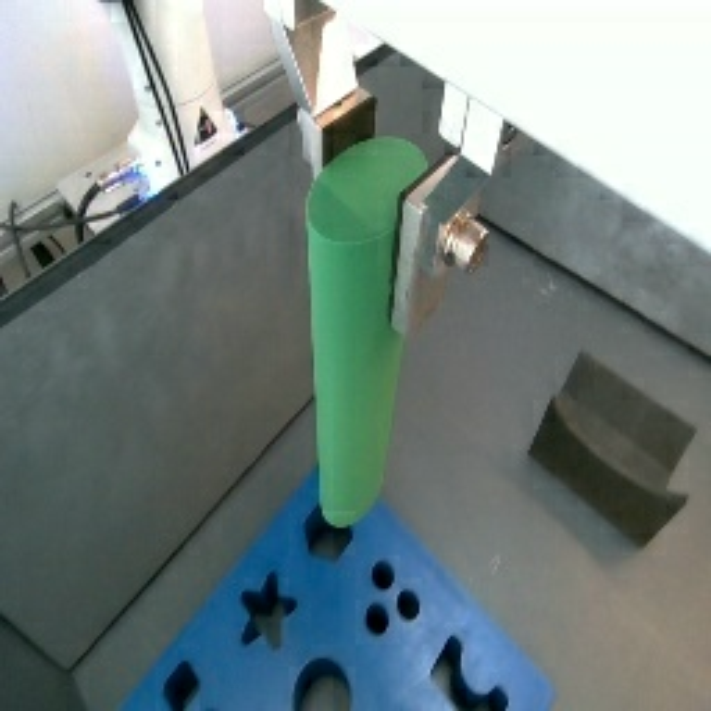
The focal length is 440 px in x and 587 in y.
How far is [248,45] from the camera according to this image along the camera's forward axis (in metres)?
0.914

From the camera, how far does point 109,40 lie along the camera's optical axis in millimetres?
737

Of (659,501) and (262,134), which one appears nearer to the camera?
(659,501)

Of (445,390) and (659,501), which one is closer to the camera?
(659,501)

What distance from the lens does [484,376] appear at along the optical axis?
51.3 centimetres

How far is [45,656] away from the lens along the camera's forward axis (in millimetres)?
361

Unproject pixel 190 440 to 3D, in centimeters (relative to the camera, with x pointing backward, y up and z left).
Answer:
(-42.6, -6.0, 15.4)

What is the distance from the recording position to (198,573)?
41.0cm

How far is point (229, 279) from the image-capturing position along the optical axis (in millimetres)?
449

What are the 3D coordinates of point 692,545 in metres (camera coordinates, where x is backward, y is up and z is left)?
(-0.409, -0.133, -0.328)

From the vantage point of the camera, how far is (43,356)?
363 mm

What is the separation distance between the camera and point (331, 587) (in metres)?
0.352

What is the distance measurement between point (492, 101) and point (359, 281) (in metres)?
0.054

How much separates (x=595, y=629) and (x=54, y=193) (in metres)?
0.899

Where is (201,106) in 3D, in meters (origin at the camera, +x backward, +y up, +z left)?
(-0.572, 0.250, 0.193)

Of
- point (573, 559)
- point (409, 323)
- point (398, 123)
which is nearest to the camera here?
point (409, 323)

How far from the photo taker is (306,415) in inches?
19.42

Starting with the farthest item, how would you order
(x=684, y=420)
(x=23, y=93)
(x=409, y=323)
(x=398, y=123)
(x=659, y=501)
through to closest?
(x=23, y=93), (x=398, y=123), (x=684, y=420), (x=659, y=501), (x=409, y=323)

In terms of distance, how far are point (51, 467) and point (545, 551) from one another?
0.447 m

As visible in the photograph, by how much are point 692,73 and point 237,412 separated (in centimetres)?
43.3

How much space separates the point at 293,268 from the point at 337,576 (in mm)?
254

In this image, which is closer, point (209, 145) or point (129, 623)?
point (129, 623)

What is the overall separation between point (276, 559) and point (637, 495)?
1.052ft
